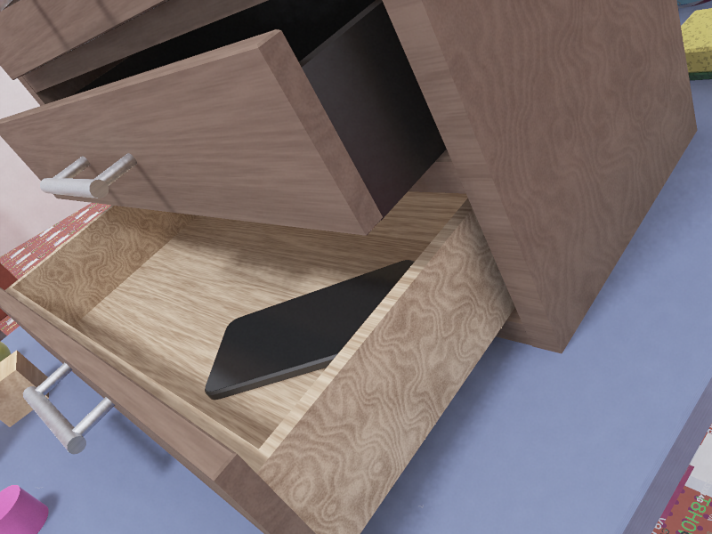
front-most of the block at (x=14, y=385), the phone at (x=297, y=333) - The phone.
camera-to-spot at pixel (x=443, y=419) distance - 31.2 centimetres.
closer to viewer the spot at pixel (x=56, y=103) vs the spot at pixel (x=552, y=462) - The spot at pixel (x=552, y=462).
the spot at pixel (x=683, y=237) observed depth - 33.2 centimetres.
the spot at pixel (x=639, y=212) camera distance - 35.3 centimetres.
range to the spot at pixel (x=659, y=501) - 25.0 centimetres.
